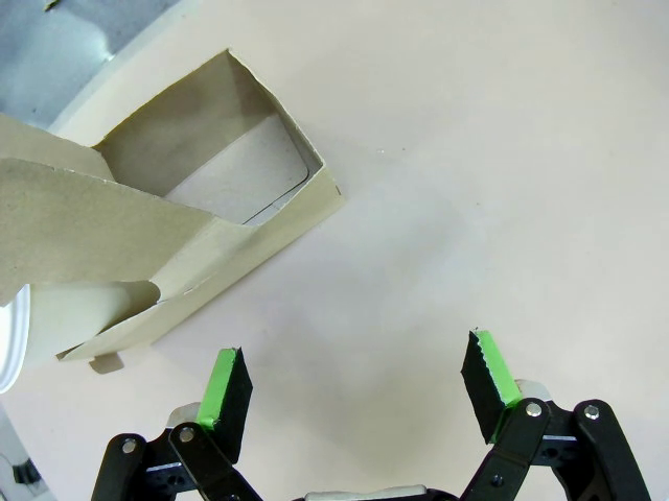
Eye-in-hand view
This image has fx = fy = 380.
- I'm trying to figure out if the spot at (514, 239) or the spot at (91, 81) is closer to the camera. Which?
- The spot at (514, 239)
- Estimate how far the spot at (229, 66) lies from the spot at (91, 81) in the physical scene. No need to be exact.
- 22 cm
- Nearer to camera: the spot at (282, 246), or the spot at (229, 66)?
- The spot at (229, 66)
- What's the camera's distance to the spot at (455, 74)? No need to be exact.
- 24 cm
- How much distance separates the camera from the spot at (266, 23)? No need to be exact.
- 26 cm
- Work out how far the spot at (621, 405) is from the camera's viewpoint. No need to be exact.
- 20 cm
